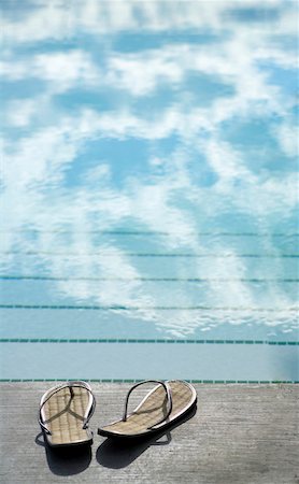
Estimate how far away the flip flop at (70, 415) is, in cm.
273.4
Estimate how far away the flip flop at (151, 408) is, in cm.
274.4
